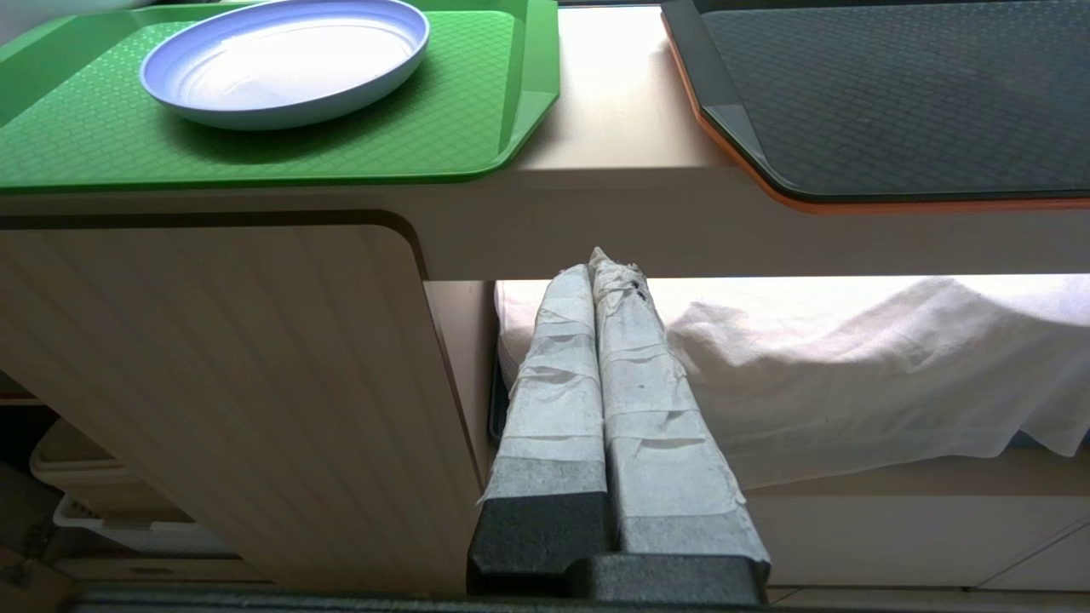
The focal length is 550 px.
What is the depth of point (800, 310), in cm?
62.3
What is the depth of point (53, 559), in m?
0.944
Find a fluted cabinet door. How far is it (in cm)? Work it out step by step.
Location: (213, 384)
Endpoints: (54, 409), (459, 409)
Size in pixels = 459 - 54 = 405 px
Physical size ≈ 39.7 cm
Depth = focal length × physical size / size in pixels = 550 × 39.7 / 405 = 53.9 cm
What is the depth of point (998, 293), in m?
0.567
